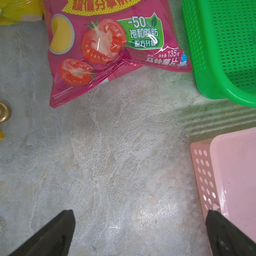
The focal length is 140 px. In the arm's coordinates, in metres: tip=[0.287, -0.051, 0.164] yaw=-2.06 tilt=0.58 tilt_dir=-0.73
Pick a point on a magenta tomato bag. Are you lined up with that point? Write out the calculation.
Magenta tomato bag: at (105, 50)
Where the gripper would land: (127, 173)
Gap right in the image ~ -0.033 m
Gap up in the image ~ 0.149 m
Image right, in the arm's axes = (cos(yaw), sin(yaw)) = (cos(-2.06), sin(-2.06)) = (-0.470, -0.883)
Image up, in the arm's axes = (-sin(yaw), cos(yaw)) = (0.883, -0.470)
Move = gap right * image right + gap up * image up = -0.033 * (-0.470, -0.883) + 0.149 * (0.883, -0.470) = (0.147, -0.041) m
New position = tip + move = (0.287, -0.051) + (0.147, -0.041) = (0.434, -0.092) m
Length of the move = sqrt(0.147**2 + (-0.041)**2) = 0.153 m
Lined up (within 0.02 m)? 0.153 >= 0.02, so no
